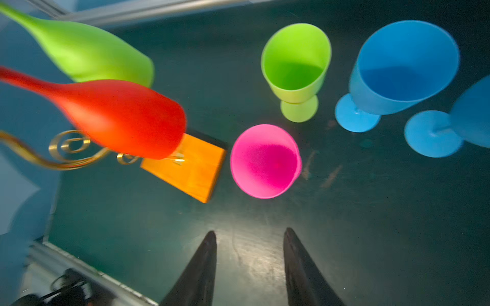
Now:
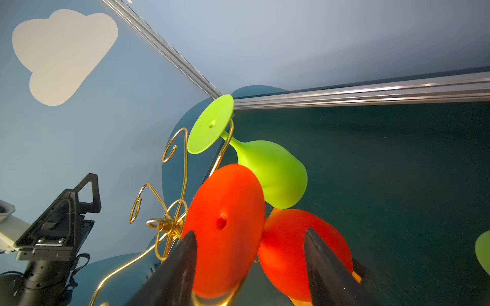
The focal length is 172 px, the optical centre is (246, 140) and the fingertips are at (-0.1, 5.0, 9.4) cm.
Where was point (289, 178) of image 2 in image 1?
[122, 65]
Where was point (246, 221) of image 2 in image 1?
out of view
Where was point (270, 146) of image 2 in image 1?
[82, 26]
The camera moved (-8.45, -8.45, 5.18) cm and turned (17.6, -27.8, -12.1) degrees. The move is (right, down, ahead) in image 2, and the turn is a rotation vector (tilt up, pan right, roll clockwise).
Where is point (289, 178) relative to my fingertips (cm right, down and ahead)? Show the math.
Same point in image 1: (122, 65)
Lens distortion: small, but non-square pixels can throw off triangulation
Depth: about 23.3 cm
Right of the camera: about 5.8 cm
Down from the camera: about 4.9 cm
From the fingertips = (right, down, depth) - fingertips = (5.8, 4.9, 23.3) - (-0.1, 5.0, 9.4) = (5.9, -0.1, 13.9) cm
Between the fingers? no
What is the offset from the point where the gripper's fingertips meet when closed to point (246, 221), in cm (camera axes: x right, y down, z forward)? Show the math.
Same point in image 1: out of view, so can't triangulate
Depth: about 10.4 cm
Right of the camera: about 0.0 cm
Down from the camera: about 4.6 cm
From the fingertips = (right, down, depth) - fingertips = (0.0, 4.6, 10.4) - (-0.1, 5.0, 9.4) = (0.1, -0.4, 1.0) cm
Between the fingers? maybe
